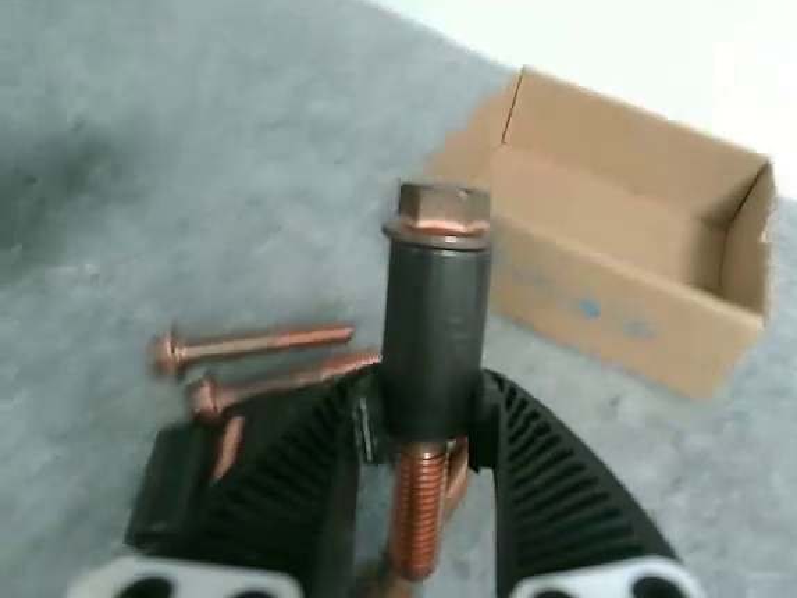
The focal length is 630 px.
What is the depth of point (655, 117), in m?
0.347
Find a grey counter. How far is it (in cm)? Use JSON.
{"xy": [167, 139], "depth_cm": 33.1}
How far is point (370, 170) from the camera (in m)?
0.347
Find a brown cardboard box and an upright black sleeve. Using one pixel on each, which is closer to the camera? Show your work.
Brown cardboard box: at (612, 306), depth ≈ 24.9 cm
Upright black sleeve: at (436, 334), depth ≈ 10.5 cm
Depths: 10.5 < 24.9
Closer to the camera: upright black sleeve
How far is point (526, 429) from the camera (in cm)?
10.7
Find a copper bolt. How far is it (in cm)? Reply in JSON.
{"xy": [443, 209], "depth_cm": 10.2}
